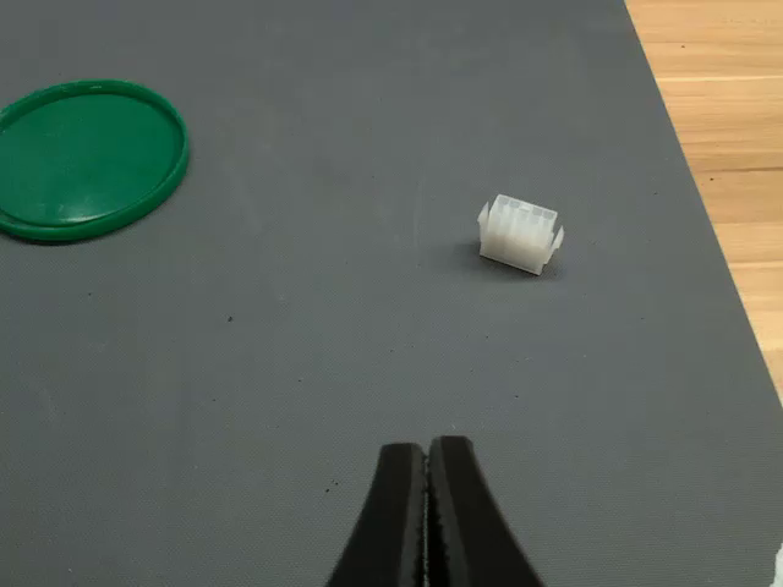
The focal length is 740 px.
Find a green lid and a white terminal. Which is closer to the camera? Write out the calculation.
Green lid: pixel (86, 158), depth ≈ 30.7 cm
White terminal: pixel (520, 236), depth ≈ 27.0 cm
Depths: 27.0 < 30.7
Closer to the camera: white terminal
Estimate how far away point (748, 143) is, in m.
0.322
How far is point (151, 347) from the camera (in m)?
0.260
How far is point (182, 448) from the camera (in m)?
0.238
